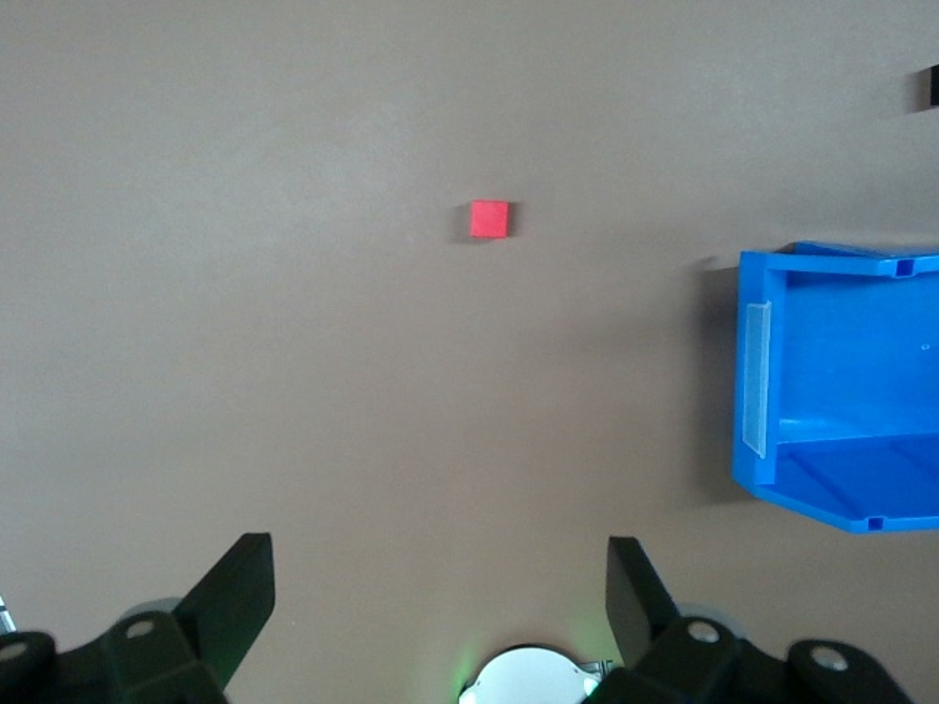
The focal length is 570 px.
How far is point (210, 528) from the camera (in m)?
0.665
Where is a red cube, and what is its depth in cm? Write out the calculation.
Location: (487, 213)
Edge pixels: (471, 220), (508, 220)
Span in the image = 508 - 471 = 37 px
Physical span ≈ 3.5 cm
Distance = focal length · physical span / span in the image = 570 · 3.5 / 37 = 53.9 cm
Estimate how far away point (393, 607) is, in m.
0.682
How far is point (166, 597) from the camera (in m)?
0.693
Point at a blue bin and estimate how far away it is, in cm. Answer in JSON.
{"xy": [837, 424], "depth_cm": 59.8}
